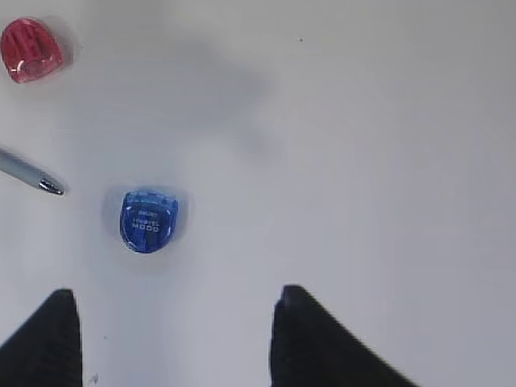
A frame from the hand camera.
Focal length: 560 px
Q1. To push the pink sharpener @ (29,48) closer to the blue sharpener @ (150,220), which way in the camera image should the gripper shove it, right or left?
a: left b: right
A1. b: right

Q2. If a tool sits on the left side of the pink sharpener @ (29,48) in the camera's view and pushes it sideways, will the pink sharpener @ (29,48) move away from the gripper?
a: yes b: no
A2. b: no

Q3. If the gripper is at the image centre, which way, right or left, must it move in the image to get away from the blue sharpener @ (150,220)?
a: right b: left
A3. a: right

